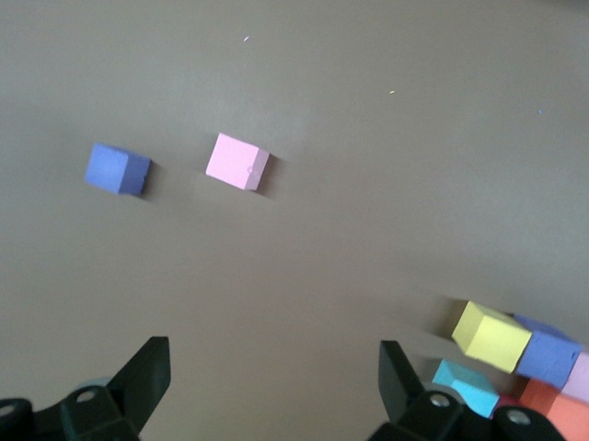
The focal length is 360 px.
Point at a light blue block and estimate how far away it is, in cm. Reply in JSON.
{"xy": [117, 170], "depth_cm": 51.4}
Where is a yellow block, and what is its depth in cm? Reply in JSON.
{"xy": [488, 334], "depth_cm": 45.8}
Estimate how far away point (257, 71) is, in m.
0.53
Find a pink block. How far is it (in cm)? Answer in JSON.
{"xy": [236, 163], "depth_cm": 48.2}
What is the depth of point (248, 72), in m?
0.53
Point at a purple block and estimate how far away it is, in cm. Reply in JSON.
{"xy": [550, 354], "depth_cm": 45.3}
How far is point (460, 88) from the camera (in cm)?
48.6
